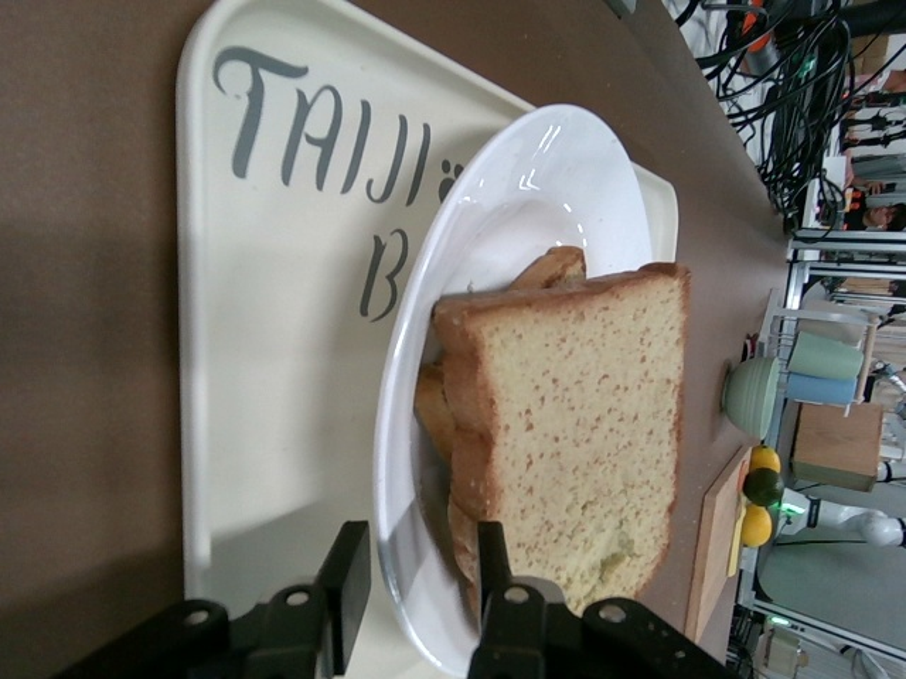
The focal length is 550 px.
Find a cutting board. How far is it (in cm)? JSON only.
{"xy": [718, 545], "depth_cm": 82.7}
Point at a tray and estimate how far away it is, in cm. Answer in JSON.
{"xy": [329, 130], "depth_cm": 15.7}
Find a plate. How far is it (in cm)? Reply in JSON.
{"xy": [552, 183], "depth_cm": 22.1}
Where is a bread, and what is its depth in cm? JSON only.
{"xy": [564, 375], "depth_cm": 18.2}
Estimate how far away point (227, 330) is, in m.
0.14
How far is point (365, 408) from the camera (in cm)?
18.4
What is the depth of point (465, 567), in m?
0.18
